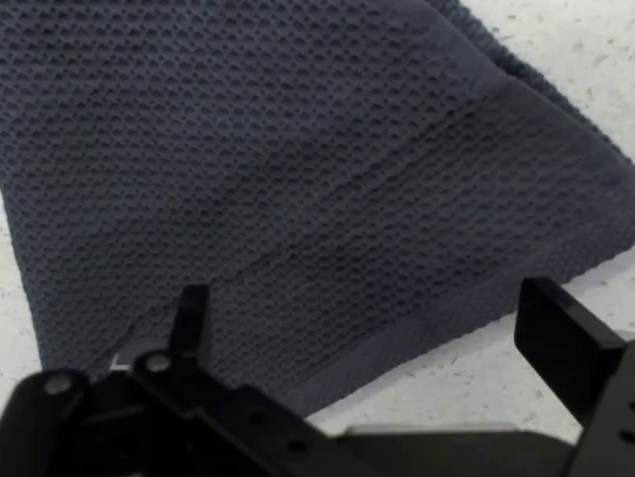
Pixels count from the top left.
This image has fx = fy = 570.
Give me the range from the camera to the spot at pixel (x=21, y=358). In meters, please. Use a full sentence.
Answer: The spot at pixel (x=21, y=358) appears at a camera distance of 0.293 meters.
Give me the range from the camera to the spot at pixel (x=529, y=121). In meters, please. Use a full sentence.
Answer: The camera sees the spot at pixel (x=529, y=121) at a depth of 0.191 meters.
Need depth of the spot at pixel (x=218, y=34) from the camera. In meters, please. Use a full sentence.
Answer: The spot at pixel (x=218, y=34) has a depth from the camera of 0.199 meters.
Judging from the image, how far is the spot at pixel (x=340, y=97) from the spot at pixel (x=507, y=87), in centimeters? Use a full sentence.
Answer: The distance from the spot at pixel (x=340, y=97) to the spot at pixel (x=507, y=87) is 5.3 centimeters.
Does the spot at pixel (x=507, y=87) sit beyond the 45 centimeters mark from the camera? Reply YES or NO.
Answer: NO.
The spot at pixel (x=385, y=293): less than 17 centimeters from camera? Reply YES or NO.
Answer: NO.
